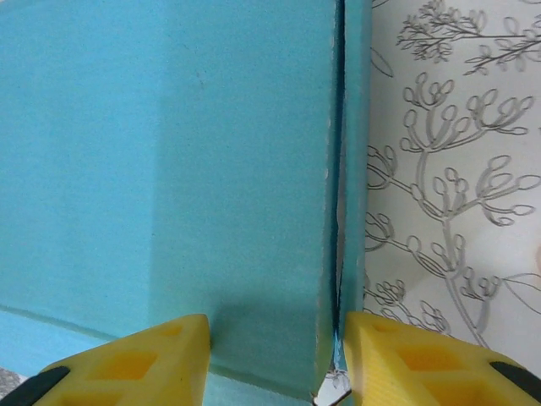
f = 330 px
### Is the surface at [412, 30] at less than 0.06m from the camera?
No.

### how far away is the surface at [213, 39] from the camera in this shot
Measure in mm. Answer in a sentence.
The surface at [213, 39] sits 96mm from the camera.

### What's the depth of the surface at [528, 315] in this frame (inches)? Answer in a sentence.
The estimated depth of the surface at [528, 315] from the camera is 4in.

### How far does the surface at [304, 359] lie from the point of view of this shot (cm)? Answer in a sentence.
The depth of the surface at [304, 359] is 8cm.

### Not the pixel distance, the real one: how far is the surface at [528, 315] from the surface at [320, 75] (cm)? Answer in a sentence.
In the real scene, the surface at [528, 315] and the surface at [320, 75] are separated by 10cm, point to point.

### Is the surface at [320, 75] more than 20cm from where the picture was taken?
No.

